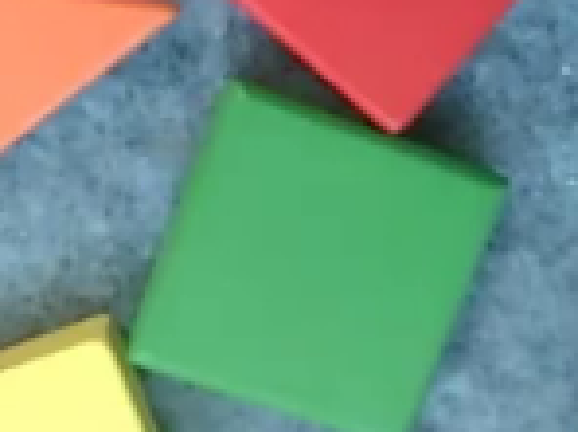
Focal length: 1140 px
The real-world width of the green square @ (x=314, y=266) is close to 36 mm.
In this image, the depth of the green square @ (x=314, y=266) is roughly 133 mm.
